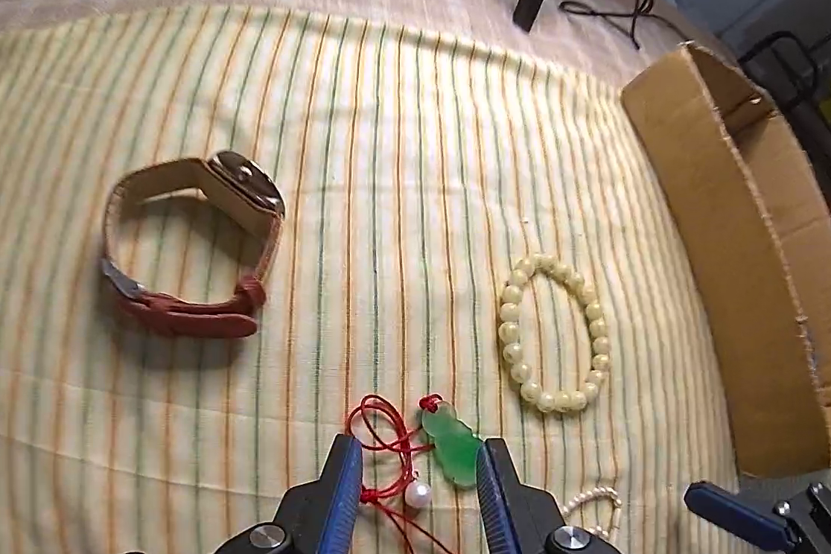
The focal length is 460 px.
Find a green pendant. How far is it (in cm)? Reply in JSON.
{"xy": [458, 447], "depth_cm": 15.2}
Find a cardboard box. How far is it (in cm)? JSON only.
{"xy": [731, 164], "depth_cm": 18.0}
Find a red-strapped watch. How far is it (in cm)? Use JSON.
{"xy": [230, 181], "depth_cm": 12.9}
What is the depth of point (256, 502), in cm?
12.5
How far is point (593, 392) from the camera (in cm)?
17.4
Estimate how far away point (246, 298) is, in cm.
12.4
